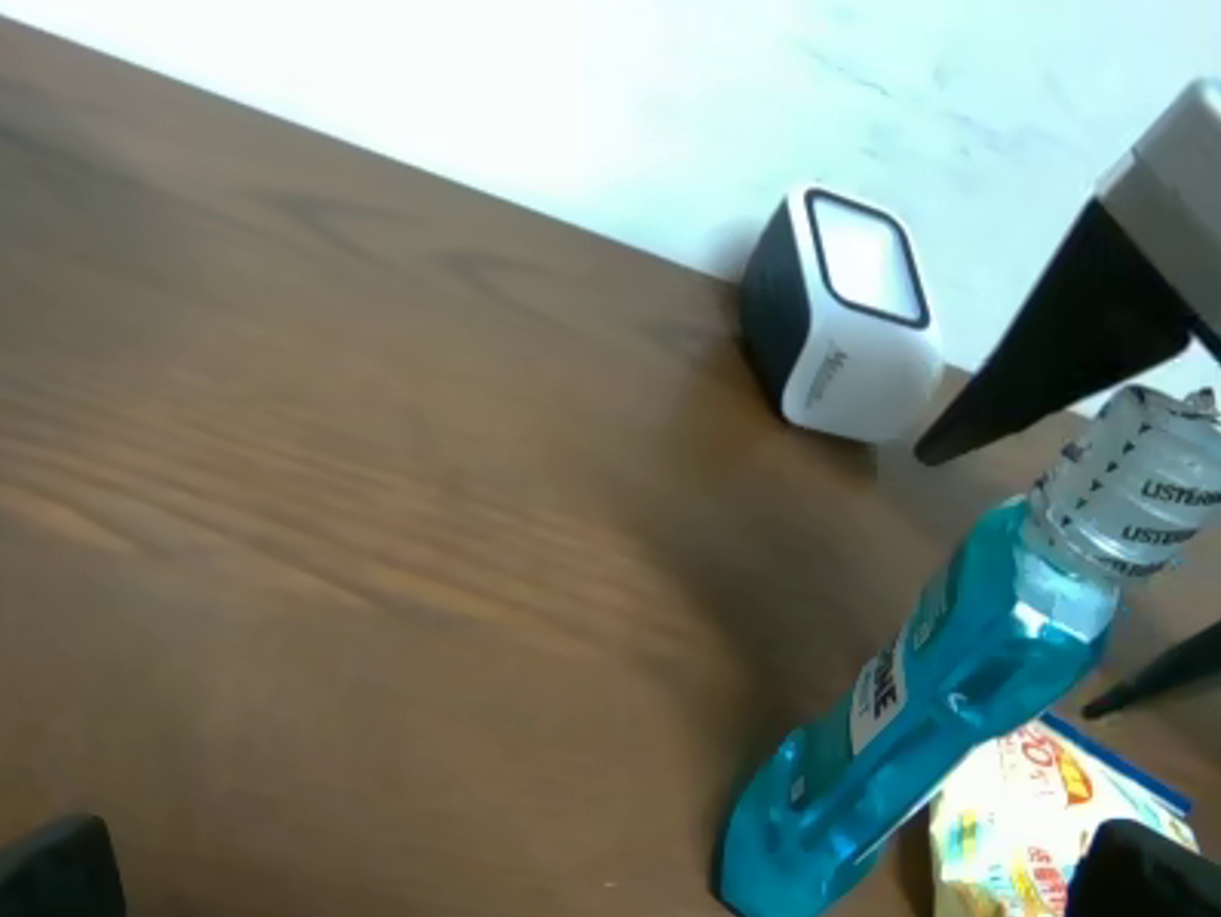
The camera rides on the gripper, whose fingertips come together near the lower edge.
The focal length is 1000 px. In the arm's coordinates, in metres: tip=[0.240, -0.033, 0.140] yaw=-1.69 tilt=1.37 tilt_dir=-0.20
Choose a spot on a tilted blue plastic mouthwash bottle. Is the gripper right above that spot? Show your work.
Tilted blue plastic mouthwash bottle: pixel (915, 709)
Where the gripper would land: below the image
Error right in the image ≈ 0.110 m
Error up in the image ≈ 0.105 m
Image right, in the arm's axes = (cos(yaw), sin(yaw)) = (cos(-1.69), sin(-1.69)) = (-0.119, -0.993)
Image up, in the arm's axes = (-sin(yaw), cos(yaw)) = (0.993, -0.119)
Move = error right * image right + error up * image up = 0.110 * (-0.119, -0.993) + 0.105 * (0.993, -0.119) = (0.091, -0.122) m
New position = tip + move = (0.240, -0.033) + (0.091, -0.122) = (0.331, -0.155) m
Length of the move = sqrt(0.091^2 + (-0.122)^2) = 0.152 m
Lined up (within 0.02 m)? 0.152 >= 0.02, so no
